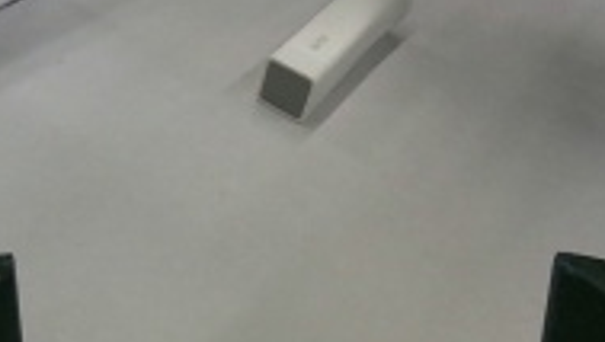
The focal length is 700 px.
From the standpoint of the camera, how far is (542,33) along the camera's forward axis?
1.162ft

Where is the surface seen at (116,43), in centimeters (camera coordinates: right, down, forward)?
(-6.9, -4.7, 25.4)

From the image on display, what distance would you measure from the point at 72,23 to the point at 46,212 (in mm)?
95

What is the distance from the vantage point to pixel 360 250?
21.3cm

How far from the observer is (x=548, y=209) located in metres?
0.256

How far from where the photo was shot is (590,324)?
3.51 inches

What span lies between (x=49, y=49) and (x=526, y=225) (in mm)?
176

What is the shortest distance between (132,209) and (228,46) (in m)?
0.098

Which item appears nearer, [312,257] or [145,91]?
[312,257]

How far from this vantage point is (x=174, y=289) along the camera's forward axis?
0.182 m

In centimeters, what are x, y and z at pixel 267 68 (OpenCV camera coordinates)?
(-1.3, -3.5, 24.3)

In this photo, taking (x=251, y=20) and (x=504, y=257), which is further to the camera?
(x=251, y=20)

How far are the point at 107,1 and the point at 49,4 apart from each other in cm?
2.3

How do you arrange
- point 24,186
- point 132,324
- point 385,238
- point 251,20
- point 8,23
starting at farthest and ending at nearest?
point 251,20 → point 8,23 → point 385,238 → point 24,186 → point 132,324

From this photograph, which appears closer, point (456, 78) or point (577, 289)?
point (577, 289)

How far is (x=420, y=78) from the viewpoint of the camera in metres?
0.295

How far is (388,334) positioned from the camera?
0.193 meters

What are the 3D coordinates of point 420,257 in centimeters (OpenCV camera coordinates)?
(3.6, 2.7, 21.9)

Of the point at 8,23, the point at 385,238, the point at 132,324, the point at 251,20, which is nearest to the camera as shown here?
the point at 132,324

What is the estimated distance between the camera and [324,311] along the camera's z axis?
0.630 ft

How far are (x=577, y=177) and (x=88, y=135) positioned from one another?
18.2cm

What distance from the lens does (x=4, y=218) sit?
0.597 ft

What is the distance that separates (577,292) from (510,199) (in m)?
0.167
